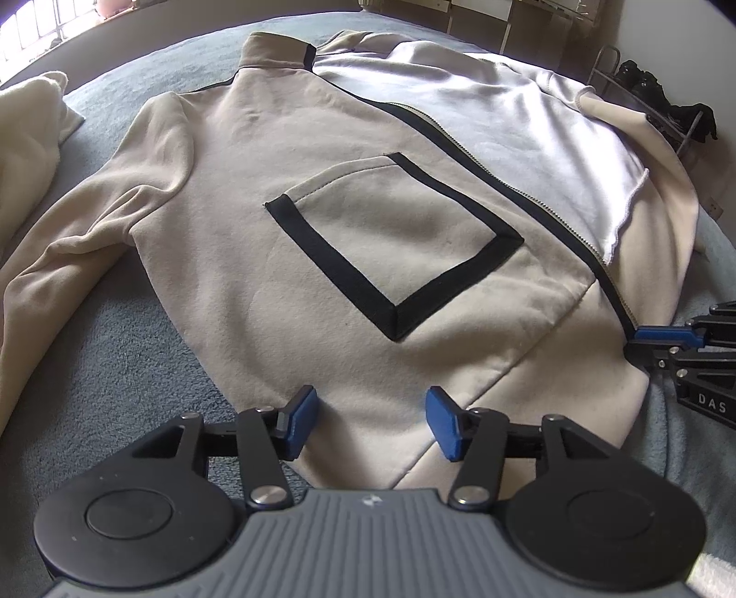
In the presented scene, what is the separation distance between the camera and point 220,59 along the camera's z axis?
0.405 m

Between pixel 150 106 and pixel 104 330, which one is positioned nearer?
pixel 104 330

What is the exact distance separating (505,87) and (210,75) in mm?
402

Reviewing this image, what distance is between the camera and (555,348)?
171 millimetres

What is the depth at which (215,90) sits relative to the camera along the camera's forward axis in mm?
306

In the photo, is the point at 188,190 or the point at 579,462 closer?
the point at 579,462

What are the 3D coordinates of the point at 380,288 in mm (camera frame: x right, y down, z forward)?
(6, -13, 181)

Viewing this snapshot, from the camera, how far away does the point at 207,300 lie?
0.165 m

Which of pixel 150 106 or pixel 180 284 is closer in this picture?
pixel 180 284

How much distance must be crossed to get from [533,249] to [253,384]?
0.618 feet

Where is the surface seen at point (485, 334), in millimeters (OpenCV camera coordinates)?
(59, 11, 169)

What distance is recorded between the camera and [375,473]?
0.448 feet

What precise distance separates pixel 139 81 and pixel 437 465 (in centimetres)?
66.5

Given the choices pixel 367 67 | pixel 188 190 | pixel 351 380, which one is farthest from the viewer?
pixel 367 67

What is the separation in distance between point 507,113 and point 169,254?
14.29 inches

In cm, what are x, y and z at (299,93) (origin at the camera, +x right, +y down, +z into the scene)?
(-7.3, -22.9, 30.0)

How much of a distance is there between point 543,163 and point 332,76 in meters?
0.268

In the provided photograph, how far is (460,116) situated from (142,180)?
0.977ft

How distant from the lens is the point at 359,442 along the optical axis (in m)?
0.144

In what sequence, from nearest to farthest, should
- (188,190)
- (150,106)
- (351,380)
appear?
(351,380)
(188,190)
(150,106)

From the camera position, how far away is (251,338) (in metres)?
0.160

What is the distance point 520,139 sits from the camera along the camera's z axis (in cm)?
29.2

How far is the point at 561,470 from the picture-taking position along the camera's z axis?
0.203 ft
